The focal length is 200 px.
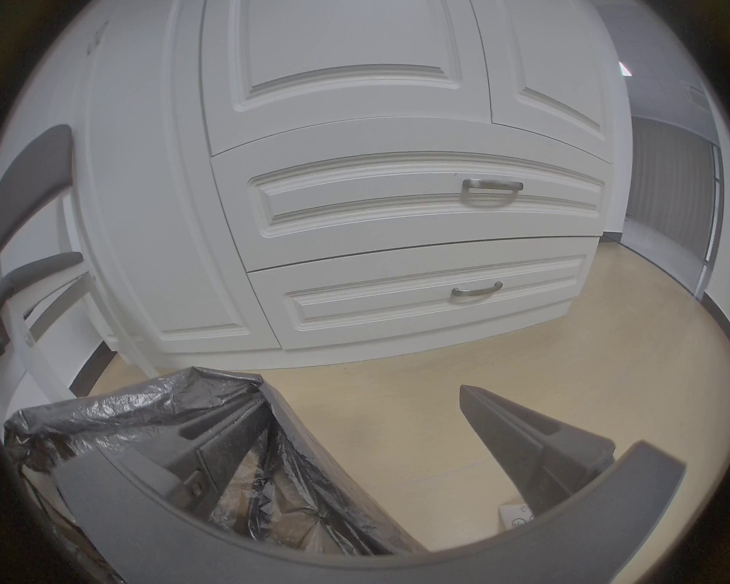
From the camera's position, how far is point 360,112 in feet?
0.626

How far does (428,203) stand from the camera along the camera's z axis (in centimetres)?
25.7

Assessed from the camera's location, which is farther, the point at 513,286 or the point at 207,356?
the point at 207,356

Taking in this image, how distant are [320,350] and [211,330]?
246 millimetres

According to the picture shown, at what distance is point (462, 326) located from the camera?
404 millimetres

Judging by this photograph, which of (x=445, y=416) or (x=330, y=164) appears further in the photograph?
(x=445, y=416)

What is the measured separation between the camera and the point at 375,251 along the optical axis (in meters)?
0.293

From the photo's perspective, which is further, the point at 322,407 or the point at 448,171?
the point at 322,407

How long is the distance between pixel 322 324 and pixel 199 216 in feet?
0.911

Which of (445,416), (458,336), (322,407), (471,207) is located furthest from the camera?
(458,336)

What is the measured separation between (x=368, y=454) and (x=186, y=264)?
452mm

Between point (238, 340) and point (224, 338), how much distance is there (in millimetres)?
35

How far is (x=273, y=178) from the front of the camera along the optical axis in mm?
224

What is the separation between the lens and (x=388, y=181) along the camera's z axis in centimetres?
23.8

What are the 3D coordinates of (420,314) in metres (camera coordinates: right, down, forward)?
(0.105, 0.042, 0.363)

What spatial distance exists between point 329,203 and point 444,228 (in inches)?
6.75

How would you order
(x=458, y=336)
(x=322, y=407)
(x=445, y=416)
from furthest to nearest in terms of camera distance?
(x=458, y=336)
(x=322, y=407)
(x=445, y=416)

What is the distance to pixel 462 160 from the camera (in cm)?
22.4

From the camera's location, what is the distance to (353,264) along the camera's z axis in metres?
0.300

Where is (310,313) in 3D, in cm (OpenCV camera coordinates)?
(-9.8, 3.7, 34.3)

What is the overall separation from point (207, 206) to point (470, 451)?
0.564m

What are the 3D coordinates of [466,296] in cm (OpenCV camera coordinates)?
(18.5, 0.8, 33.5)

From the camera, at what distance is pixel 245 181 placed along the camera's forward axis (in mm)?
219
